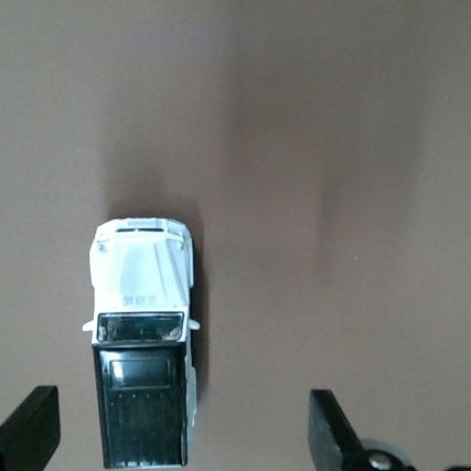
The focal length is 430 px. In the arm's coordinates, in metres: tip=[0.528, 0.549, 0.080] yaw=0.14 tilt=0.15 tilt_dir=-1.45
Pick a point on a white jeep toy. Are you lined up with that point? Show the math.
White jeep toy: at (140, 340)
Spot straight below the gripper: (192, 344)
Offset right in the image ≈ -0.023 m
Offset up in the image ≈ 0.006 m
Image right, in the arm's axes = (cos(yaw), sin(yaw)) = (cos(0.14), sin(0.14)) = (0.990, 0.140)
Image up, in the arm's axes = (-sin(yaw), cos(yaw)) = (-0.140, 0.990)
Move = offset right × image right + offset up × image up = -0.023 × (0.990, 0.140) + 0.006 × (-0.140, 0.990) = (-0.024, 0.003) m
Target = tip + move = (0.528, 0.549) + (-0.024, 0.003) = (0.504, 0.552) m
Distance to move = √((-0.024)² + 0.003²) = 0.024 m
Lined up (within 0.02 m)? 0.024 ≥ 0.02, so no
